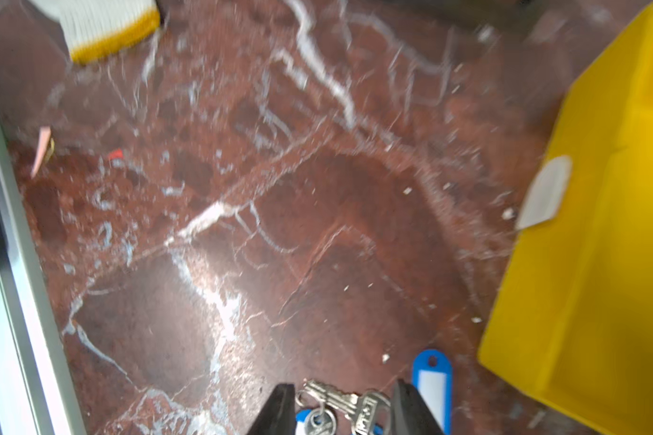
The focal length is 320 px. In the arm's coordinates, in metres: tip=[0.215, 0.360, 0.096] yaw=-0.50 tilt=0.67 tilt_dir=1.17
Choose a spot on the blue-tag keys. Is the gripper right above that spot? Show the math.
Blue-tag keys: pixel (326, 421)
Going straight down, the gripper lands at: (356, 339)
Error right in the picture ~ -0.017 m
Error up in the picture ~ -0.042 m
Picture right, in the arm's axes = (cos(yaw), sin(yaw)) = (cos(-0.50), sin(-0.50)) = (0.878, -0.479)
Picture up, in the arm's axes = (-sin(yaw), cos(yaw)) = (0.479, 0.878)
Move = error right * picture right + error up * picture up = -0.017 * (0.878, -0.479) + (-0.042) * (0.479, 0.878) = (-0.035, -0.029) m
Goal = tip + move = (0.215, 0.360) + (-0.035, -0.029) = (0.180, 0.331) m
Distance to move = sqrt((-0.035)**2 + (-0.029)**2) = 0.045 m
Lined up (within 0.02 m)? 0.045 >= 0.02, so no
